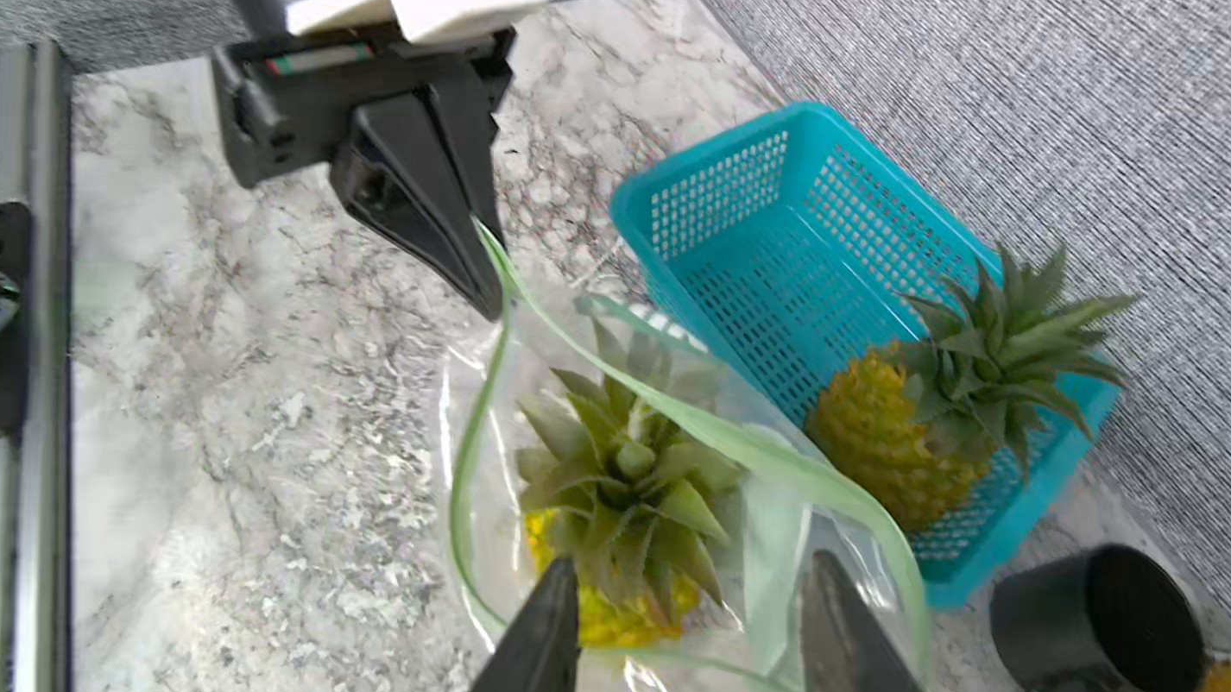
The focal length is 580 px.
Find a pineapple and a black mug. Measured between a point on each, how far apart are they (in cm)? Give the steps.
Pineapple: at (625, 496), depth ~ 23.1 cm
Black mug: at (1063, 629), depth ~ 36.9 cm
Offset in the image plane ~ 29.4 cm
Depth offset = 36.9 - 23.1 = 13.8 cm
Straight-line distance = sqrt(offset in the image plane**2 + depth offset**2) = sqrt(29.4**2 + 13.8**2) = 32.5 cm
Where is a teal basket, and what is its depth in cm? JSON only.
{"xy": [780, 229], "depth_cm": 61.9}
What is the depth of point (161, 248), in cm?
49.0
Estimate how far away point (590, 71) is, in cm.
72.9
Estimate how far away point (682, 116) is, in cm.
71.1
